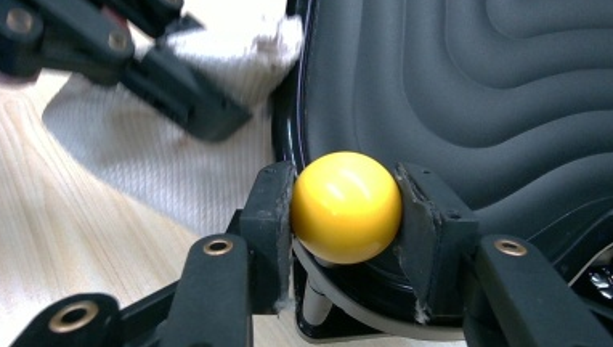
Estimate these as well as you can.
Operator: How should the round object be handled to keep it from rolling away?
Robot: It should be held securely from both sides with gentle, even pressure.
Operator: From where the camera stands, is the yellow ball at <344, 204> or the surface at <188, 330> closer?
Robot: From the camera's viewpoint, the closer of the yellow ball at <344, 204> and the surface at <188, 330> is the surface at <188, 330>.
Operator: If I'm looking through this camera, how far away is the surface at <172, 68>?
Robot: The surface at <172, 68> lies at roughly 111 millimeters from the camera.
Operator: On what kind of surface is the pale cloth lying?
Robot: A light wood-grain surface.
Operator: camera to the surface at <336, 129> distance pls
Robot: The image puts the surface at <336, 129> at a depth of 143 millimeters.
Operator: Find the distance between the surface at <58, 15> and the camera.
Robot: From the lens, the surface at <58, 15> is about 95 millimeters away.
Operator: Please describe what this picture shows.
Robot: A black robotic gripper holds a glossy yellow ball near the edge of a black object with a wavy ridged surface, while another dark mechanical part appears beside a pale cloth.
